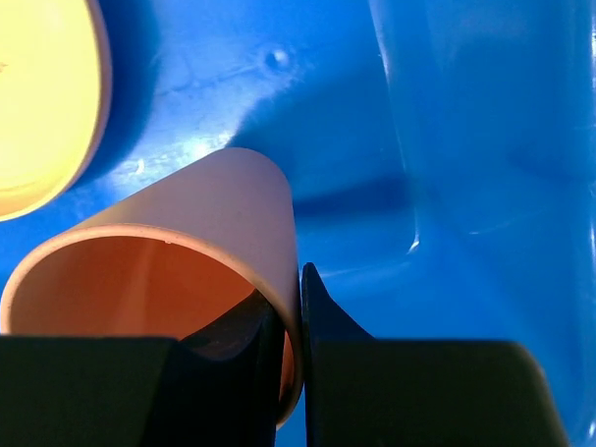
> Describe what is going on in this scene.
A dark gripper has its jaws on either side of a cup's rim, with the open end facing the camera. Beneath it is a glossy blue surface with raised edges, like a bin or tray. Part of a round yellow dish shows in the upper left corner.
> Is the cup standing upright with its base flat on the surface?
No, the cup is tipped over at an angle, with its open end toward the camera.
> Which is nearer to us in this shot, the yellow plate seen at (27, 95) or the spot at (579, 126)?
spot at (579, 126)
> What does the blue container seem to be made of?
Smooth, shiny plastic
